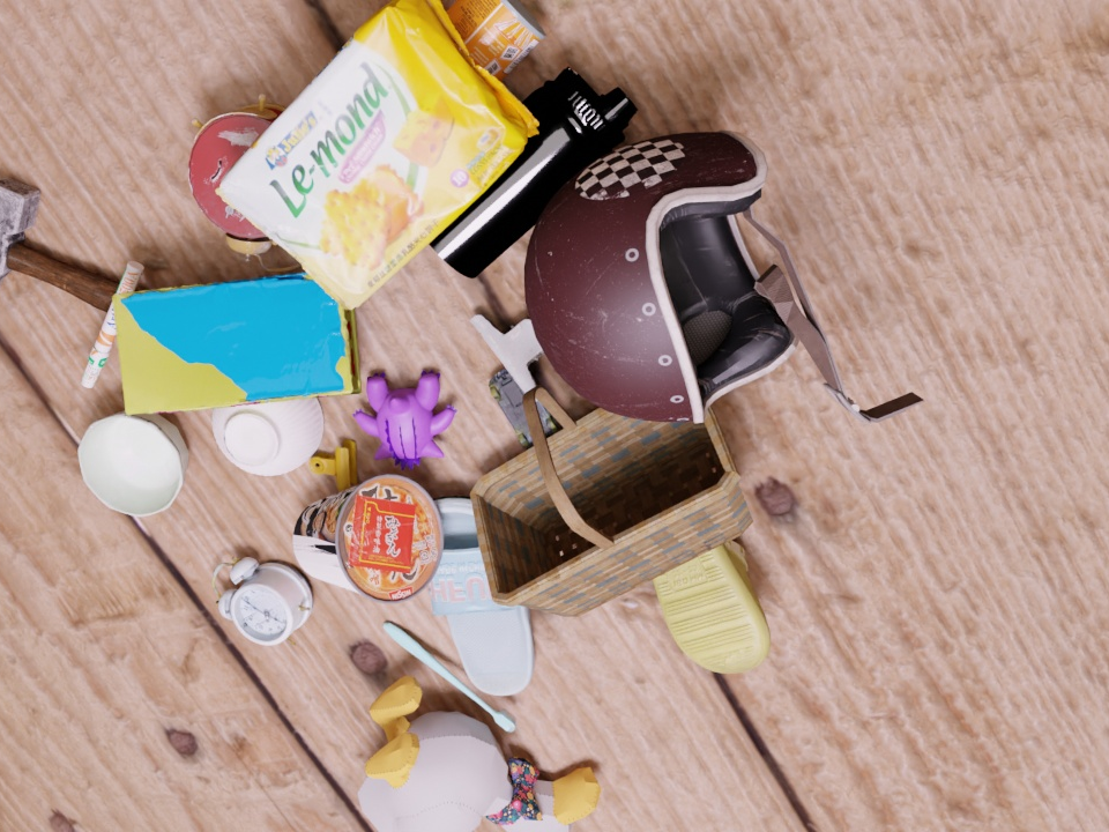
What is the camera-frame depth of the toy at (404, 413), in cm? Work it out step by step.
Edge pixels: (352, 414), (455, 414)
Real span parallel to the image plane ≈ 10.2 cm
Span in pixels = 455 − 352 = 103 px
Focal length ≈ 1060 px
Distance from the camera = focal length × real span ÷ span in pixels = 1060 × 10.2 ÷ 103 = 105.0 cm
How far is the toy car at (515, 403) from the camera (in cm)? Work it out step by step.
Edge pixels: (501, 368), (545, 435)
Real span parallel to the image plane ≈ 7.8 cm
Span in pixels = √((545 − 501)² + (435 − 368)²) = 80 px
Distance from the camera = focal length × real span ÷ span in pixels = 1060 × 7.8 ÷ 80 = 103.3 cm
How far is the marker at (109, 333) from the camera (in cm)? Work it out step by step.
Edge pixels: (136, 261), (85, 388)
Real span parallel to the image plane ≈ 13.7 cm
Span in pixels = √((136 − 85)² + (388 − 261)²) = 137 px
Distance from the camera = focal length × real span ÷ span in pixels = 1060 × 13.7 ÷ 137 = 106.0 cm
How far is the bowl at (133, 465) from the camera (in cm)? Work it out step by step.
Edge pixels: (77, 459), (188, 459)
Real span parallel to the image plane ≈ 11.8 cm
Span in pixels = 188 − 77 = 111 px
Distance from the camera = focal length × real span ÷ span in pixels = 1060 × 11.8 ÷ 111 = 112.7 cm
